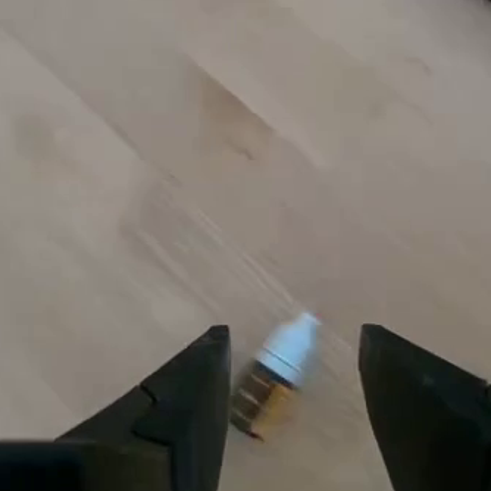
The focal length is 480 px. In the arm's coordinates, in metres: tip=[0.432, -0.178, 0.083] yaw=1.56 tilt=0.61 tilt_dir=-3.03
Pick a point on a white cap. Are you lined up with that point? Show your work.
White cap: pixel (290, 346)
Spot straight below the gripper: (293, 358)
Gap right in the picture ≈ -0.001 m
Gap up in the picture ≈ 0.005 m
Picture right, in the arm's axes = (cos(yaw), sin(yaw)) = (cos(1.56), sin(1.56)) = (0.011, 1.000)
Picture up, in the arm's axes = (-sin(yaw), cos(yaw)) = (-1.000, 0.011)
Move = gap right * picture right + gap up * picture up = -0.001 * (0.011, 1.000) + 0.005 * (-1.000, 0.011) = (-0.005, -0.001) m
Target = tip + move = (0.432, -0.178) + (-0.005, -0.001) = (0.427, -0.179) m
Length of the move = sqrt((-0.005)^2 + (-0.001)^2) = 0.005 m
Lined up (within 0.02 m)? 0.005 < 0.02, so yes
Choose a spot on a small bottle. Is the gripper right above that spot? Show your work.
Small bottle: pixel (269, 382)
Spot straight below the gripper: (293, 358)
Gap right in the picture ≈ -0.009 m
Gap up in the picture ≈ -0.008 m
Picture right, in the arm's axes = (cos(yaw), sin(yaw)) = (cos(1.56), sin(1.56)) = (0.011, 1.000)
Picture up, in the arm's axes = (-sin(yaw), cos(yaw)) = (-1.000, 0.011)
Move = gap right * picture right + gap up * picture up = -0.009 * (0.011, 1.000) + (-0.008) * (-1.000, 0.011) = (0.008, -0.009) m
Target = tip + move = (0.432, -0.178) + (0.008, -0.009) = (0.440, -0.187) m
Length of the move = sqrt(0.008^2 + (-0.009)^2) = 0.012 m
Lined up (within 0.02 m)? 0.012 < 0.02, so yes
